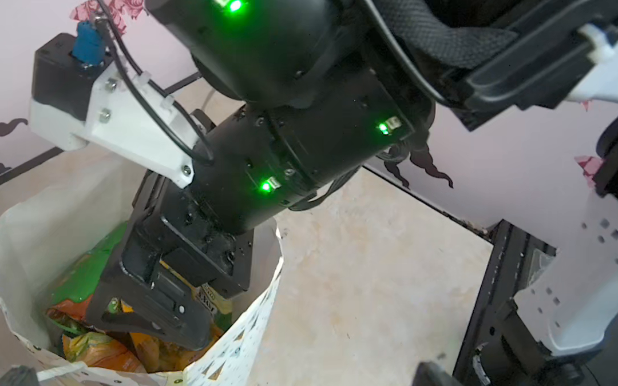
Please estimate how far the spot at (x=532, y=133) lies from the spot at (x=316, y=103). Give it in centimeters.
68.3cm
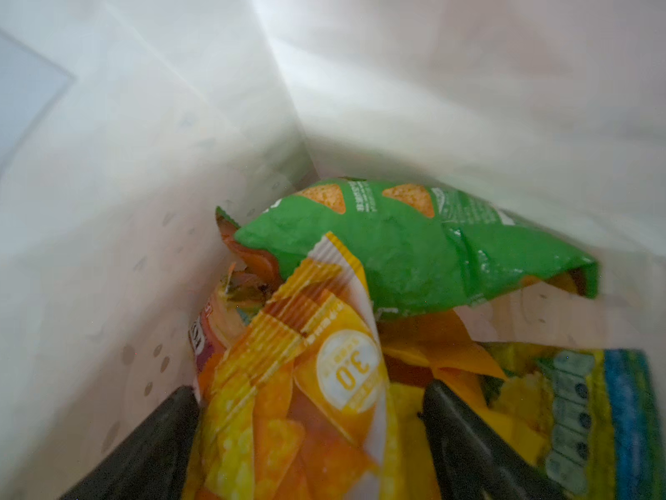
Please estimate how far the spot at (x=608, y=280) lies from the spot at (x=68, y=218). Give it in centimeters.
16.3cm
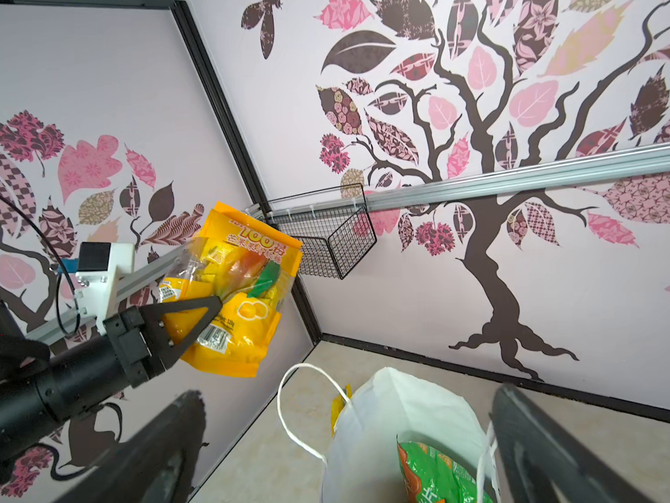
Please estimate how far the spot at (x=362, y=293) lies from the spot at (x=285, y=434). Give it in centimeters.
36.9cm
